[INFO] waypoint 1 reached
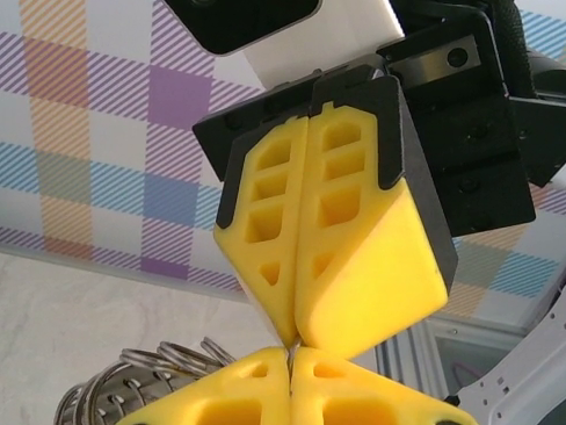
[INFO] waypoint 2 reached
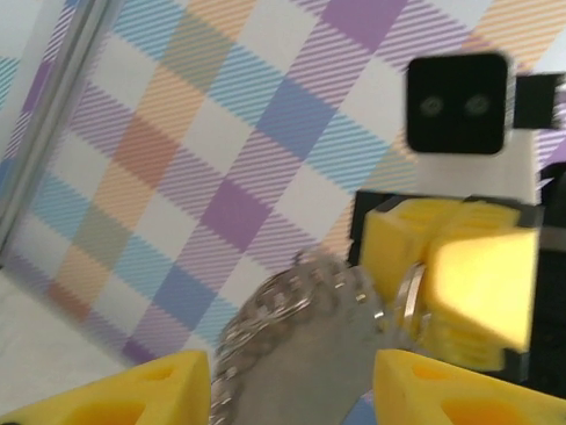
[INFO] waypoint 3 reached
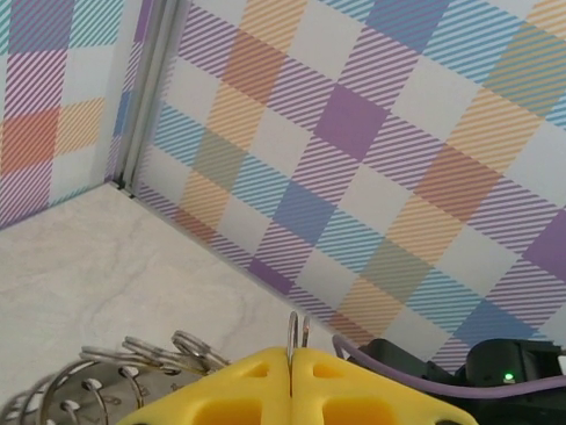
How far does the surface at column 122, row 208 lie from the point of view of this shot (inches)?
roughly 31.0 in
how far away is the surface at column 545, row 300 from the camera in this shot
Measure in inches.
roughly 25.8 in
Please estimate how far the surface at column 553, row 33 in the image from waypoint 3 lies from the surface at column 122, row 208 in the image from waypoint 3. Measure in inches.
roughly 26.9 in
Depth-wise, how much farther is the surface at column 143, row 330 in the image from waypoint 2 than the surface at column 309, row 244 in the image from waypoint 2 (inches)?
roughly 4.5 in
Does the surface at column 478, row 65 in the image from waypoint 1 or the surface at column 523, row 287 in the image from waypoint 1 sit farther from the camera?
the surface at column 523, row 287 in the image from waypoint 1
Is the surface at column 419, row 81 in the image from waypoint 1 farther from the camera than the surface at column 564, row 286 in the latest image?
no
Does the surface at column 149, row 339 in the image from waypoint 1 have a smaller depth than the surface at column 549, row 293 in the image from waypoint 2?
no
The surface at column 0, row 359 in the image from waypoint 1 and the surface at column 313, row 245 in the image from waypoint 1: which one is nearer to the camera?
the surface at column 313, row 245 in the image from waypoint 1
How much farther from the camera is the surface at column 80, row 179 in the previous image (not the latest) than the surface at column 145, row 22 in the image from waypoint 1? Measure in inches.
6.6 in
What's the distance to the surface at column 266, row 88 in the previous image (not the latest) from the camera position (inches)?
roughly 25.5 in
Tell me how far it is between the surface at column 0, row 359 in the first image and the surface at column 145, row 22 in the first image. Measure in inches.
roughly 18.9 in
